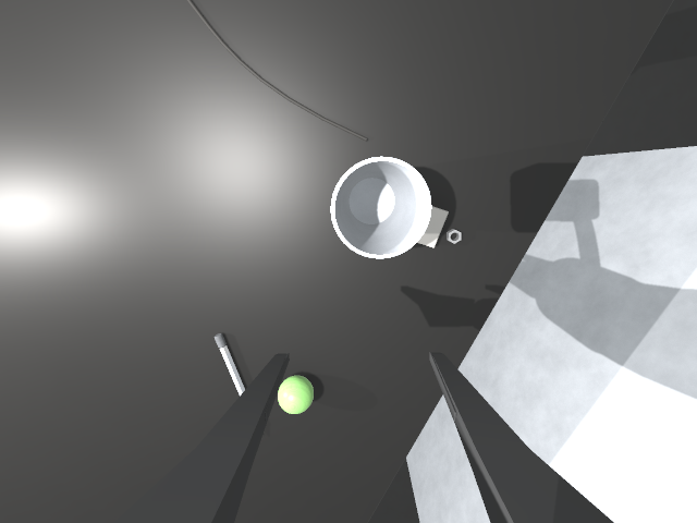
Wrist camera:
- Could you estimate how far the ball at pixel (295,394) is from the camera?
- I'd estimate 32.0 centimetres.
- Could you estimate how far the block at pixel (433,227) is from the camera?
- I'd estimate 29.4 centimetres.
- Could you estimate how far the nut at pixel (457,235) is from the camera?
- I'd estimate 30.9 centimetres.
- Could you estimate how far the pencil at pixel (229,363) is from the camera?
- I'd estimate 34.1 centimetres.
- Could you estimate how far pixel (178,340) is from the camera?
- I'd estimate 34.2 centimetres.
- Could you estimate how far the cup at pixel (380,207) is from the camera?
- I'd estimate 30.0 centimetres.
